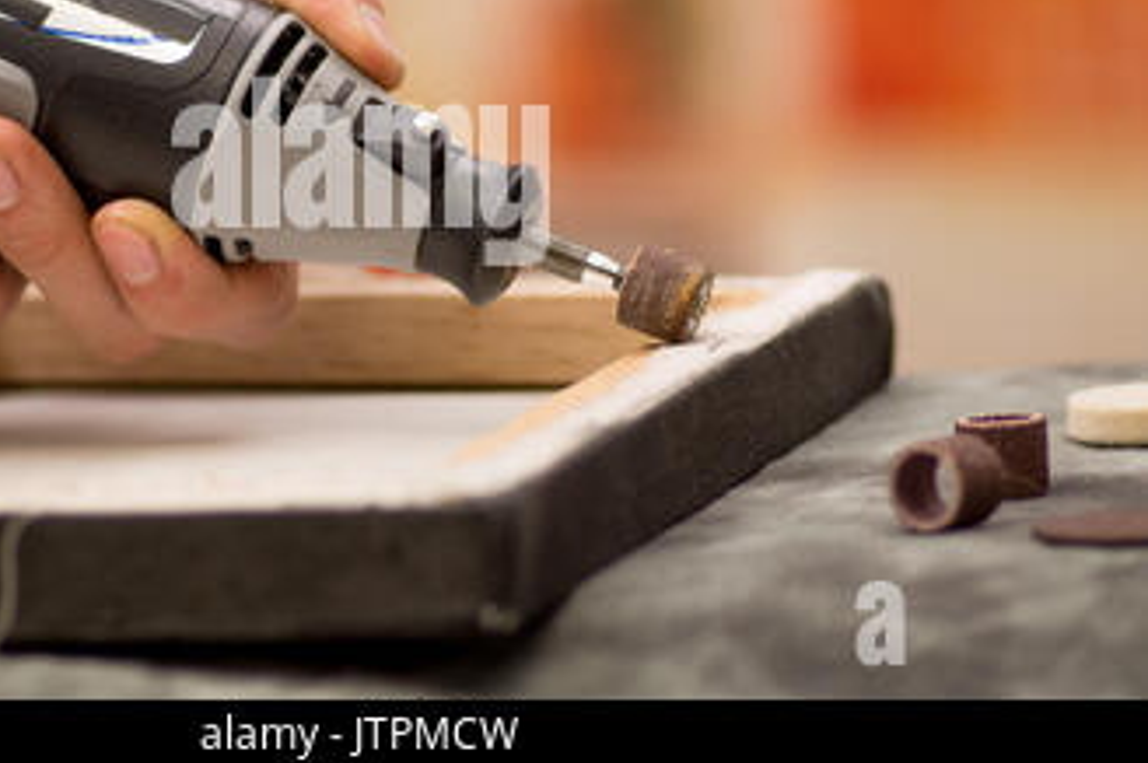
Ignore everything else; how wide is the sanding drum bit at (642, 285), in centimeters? About 1.5 cm, judging by the image.
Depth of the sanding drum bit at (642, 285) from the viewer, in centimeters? Looks like 55.4 cm.
